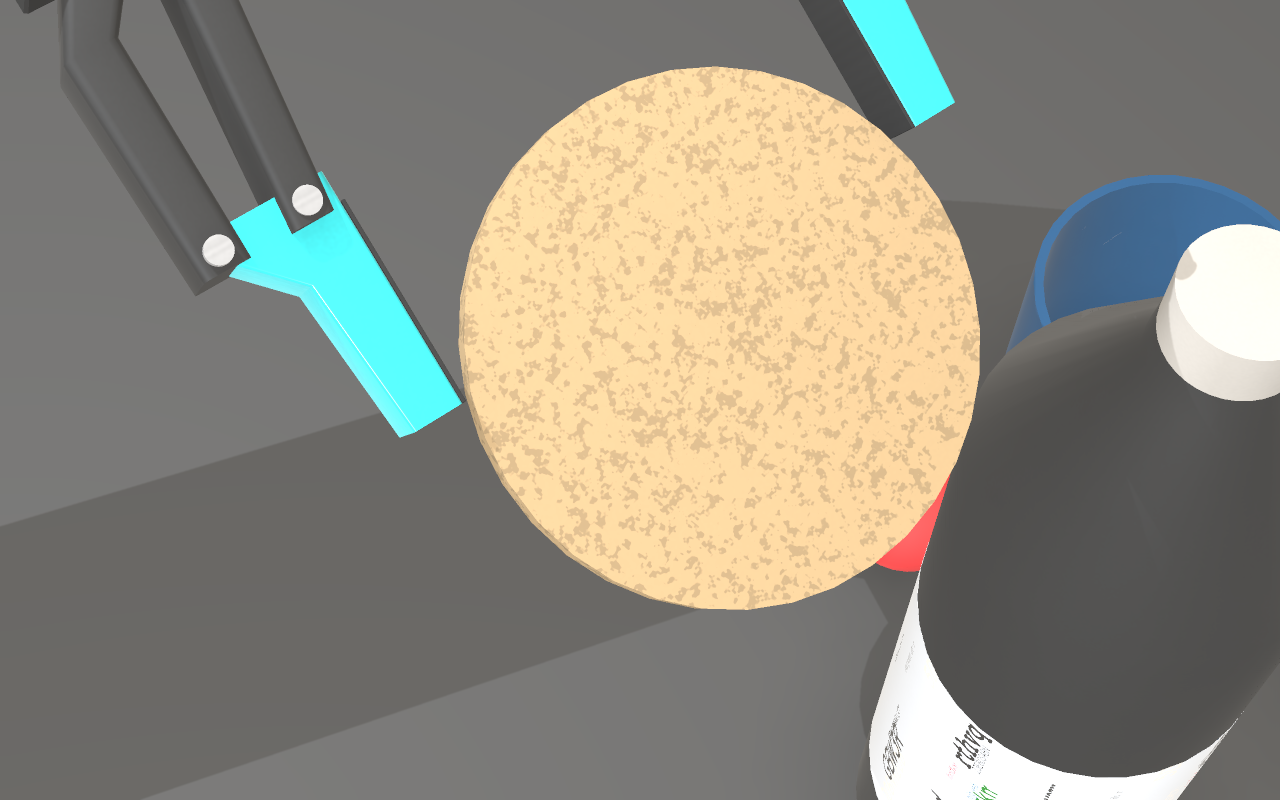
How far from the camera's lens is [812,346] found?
1.129 feet

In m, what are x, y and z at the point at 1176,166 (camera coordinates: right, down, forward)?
(0.198, -0.086, 0.793)

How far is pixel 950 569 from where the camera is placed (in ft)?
1.628

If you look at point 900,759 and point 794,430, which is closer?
point 794,430

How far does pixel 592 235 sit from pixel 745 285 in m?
0.026

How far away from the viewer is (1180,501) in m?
0.431

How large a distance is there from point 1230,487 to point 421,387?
0.609ft

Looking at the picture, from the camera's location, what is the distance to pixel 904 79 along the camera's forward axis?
13.70 inches

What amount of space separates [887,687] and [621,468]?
11.30 inches

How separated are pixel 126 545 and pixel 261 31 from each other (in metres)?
0.216

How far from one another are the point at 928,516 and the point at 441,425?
0.565ft

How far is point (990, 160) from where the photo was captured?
0.794 m

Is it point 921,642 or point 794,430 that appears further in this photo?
point 921,642

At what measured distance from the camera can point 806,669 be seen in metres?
0.699

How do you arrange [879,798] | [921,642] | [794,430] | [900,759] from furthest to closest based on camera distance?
[879,798]
[900,759]
[921,642]
[794,430]

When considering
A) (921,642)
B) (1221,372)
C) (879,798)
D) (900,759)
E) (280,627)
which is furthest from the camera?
(280,627)

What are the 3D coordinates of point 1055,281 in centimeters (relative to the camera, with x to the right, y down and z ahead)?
(13.7, -3.9, 70.6)

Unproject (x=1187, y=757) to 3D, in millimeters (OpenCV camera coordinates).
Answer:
(133, 87, 521)

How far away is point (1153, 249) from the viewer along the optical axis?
707 mm

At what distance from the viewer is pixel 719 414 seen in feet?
1.111

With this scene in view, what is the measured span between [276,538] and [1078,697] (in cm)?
32.4

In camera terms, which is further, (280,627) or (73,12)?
(280,627)

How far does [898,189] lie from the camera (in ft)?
1.151
